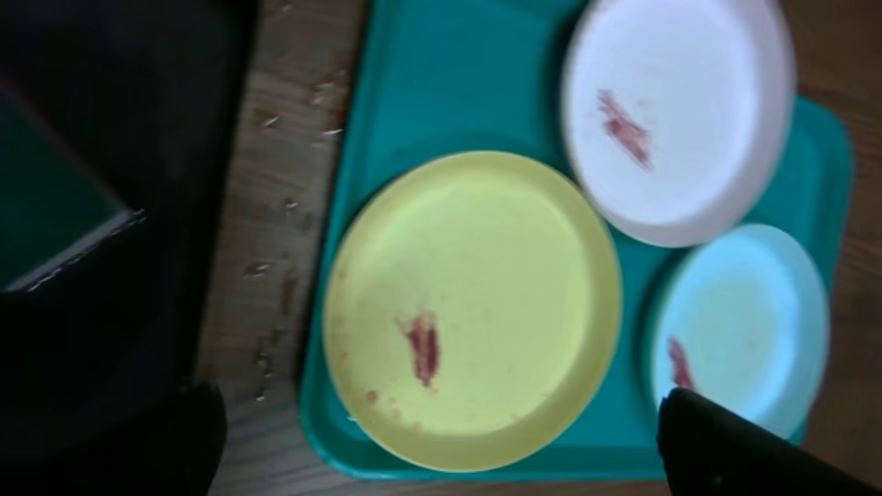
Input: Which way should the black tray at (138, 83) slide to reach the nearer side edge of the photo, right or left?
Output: Left.
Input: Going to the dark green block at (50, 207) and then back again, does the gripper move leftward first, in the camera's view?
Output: Yes.
